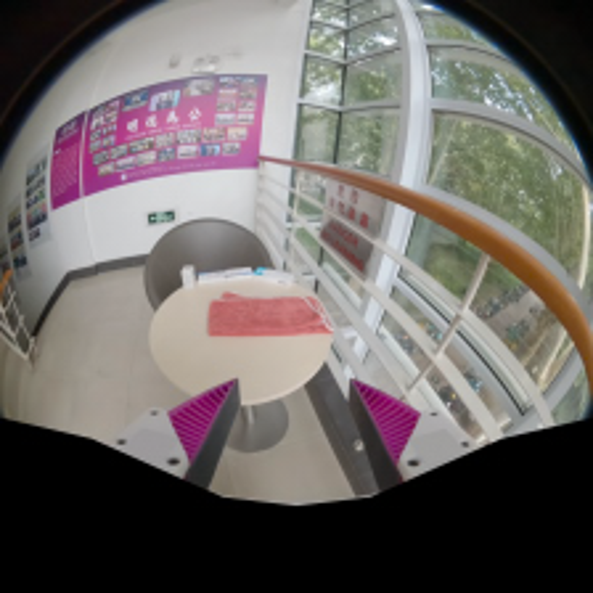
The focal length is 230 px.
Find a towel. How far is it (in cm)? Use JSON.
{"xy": [231, 313], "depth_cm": 69.8}
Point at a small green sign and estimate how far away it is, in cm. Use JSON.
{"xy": [152, 218], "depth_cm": 215.5}
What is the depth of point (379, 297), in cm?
72.9
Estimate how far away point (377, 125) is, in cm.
175.4
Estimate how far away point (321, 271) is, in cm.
119.0
